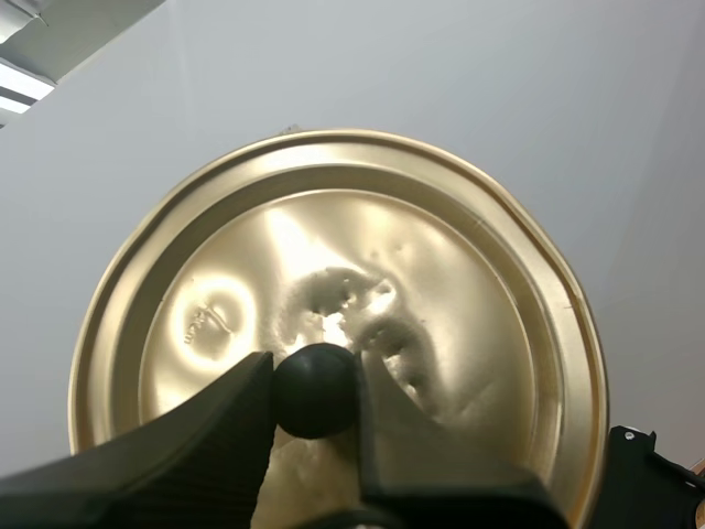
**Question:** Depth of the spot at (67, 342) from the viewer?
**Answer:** Depth: 0.419 m.

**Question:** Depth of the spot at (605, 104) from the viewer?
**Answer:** Depth: 0.442 m.

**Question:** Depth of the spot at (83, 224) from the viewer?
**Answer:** Depth: 0.401 m.

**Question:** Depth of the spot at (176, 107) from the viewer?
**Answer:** Depth: 0.391 m.

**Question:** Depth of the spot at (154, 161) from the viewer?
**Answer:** Depth: 0.399 m.

